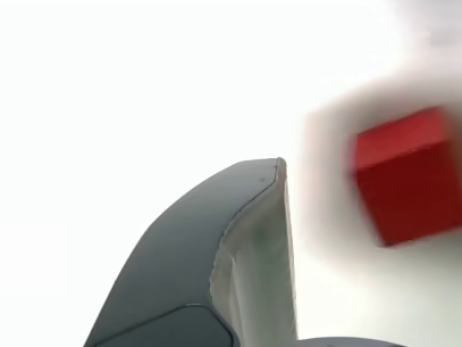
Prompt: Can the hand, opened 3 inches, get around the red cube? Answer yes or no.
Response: Yes.

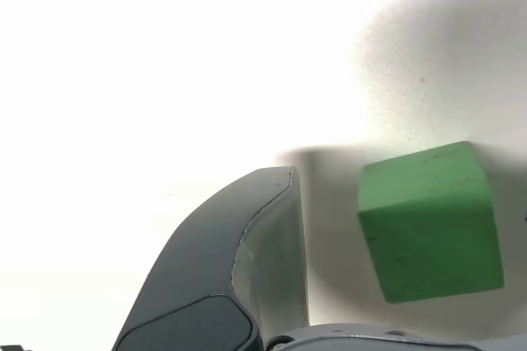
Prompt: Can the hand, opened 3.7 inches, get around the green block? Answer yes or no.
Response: Yes.

